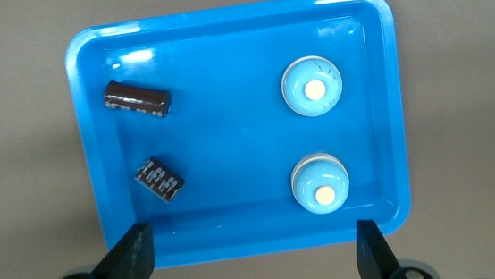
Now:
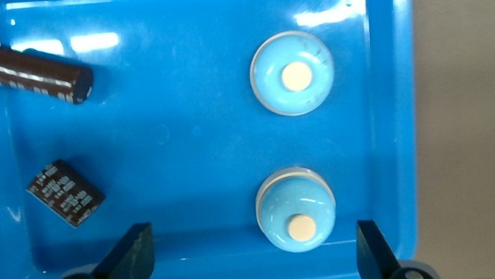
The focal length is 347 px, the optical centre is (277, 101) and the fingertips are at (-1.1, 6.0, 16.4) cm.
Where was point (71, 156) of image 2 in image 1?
[160, 153]
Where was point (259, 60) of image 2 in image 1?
[287, 78]
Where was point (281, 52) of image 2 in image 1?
[302, 73]
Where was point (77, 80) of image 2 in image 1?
[164, 101]
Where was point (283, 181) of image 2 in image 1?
[309, 163]
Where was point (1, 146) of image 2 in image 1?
[113, 147]
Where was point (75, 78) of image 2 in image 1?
[163, 100]
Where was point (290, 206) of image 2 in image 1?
[315, 181]
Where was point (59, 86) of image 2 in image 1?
[152, 106]
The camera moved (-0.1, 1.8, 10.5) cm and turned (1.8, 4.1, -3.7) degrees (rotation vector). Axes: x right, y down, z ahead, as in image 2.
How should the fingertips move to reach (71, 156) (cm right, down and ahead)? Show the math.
In image 1: (160, 153)
Lens distortion: small
With the camera's turn undone = (160, 153) rotated by (-1.8, -4.1, 3.7) degrees = (127, 157)
Shift in x = 127 − 71 = 56 px
Pixels from centre = 127 − 277 = -150 px
Depth = (focal length × move right − pixels from centre × move ahead) / shift = (347 × (-0.1) − (-150) × 10.5) / 56 = (-34.7 − (-1575)) / 56 = 1540.3 / 56 = 27.5 cm
Right of the camera ≈ -16.6 cm
Down from the camera ≈ 4.5 cm
Offset = (right, down, depth) − fingertips = (-16.6, 4.5, 27.5) − (-1.1, 6.0, 16.4) = (-15.5, -1.5, 11.1) cm
Between the fingers? no
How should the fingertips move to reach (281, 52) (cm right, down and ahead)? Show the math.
In image 1: (302, 73)
Lens distortion: small
With the camera's turn undone = (302, 73) rotated by (-1.8, -4.1, 3.7) degrees = (279, 85)
Shift in y = 85 − 52 = 33 px
Pixels from centre = 85 − 101 = -16 px
Depth = (focal length × move down − pixels from centre × move ahead) / shift = (347 × 1.8 − (-16) × 10.5) / 33 = (624.6 − (-168)) / 33 = 792.6 / 33 = 24.0 cm
Right of the camera = (x − centre x) × depth / focal length = (281 − 277) × 24.0 / 347 = 0.3 cm
Down from the camera = (y − centre y) × depth / focal length = (52 − 101) × 24.0 / 347 = -3.4 cm
Offset = (right, down, depth) − fingertips = (0.3, -3.4, 24.0) − (-1.1, 6.0, 16.4) = (1.4, -9.4, 7.6) cm
Between the fingers? no
